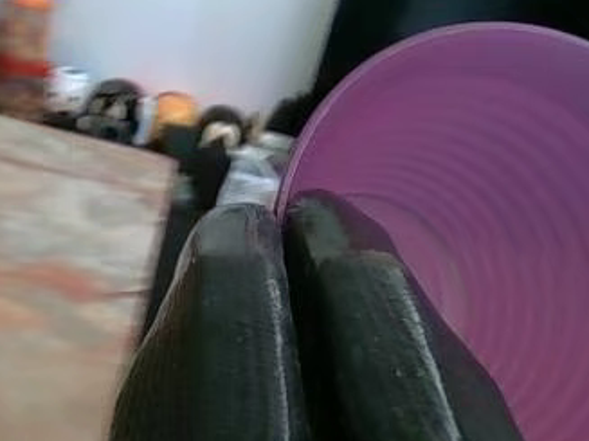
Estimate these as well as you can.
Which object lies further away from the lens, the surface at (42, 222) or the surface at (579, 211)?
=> The surface at (42, 222).
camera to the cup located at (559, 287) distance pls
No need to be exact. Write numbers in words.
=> Fifteen centimetres.
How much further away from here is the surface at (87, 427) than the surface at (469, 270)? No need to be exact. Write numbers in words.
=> Nineteen centimetres.
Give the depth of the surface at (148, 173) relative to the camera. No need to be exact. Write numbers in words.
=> Eighty centimetres.
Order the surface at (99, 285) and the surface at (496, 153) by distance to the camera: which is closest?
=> The surface at (496, 153).
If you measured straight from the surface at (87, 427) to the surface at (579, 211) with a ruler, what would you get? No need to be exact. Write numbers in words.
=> Twenty-eight centimetres.
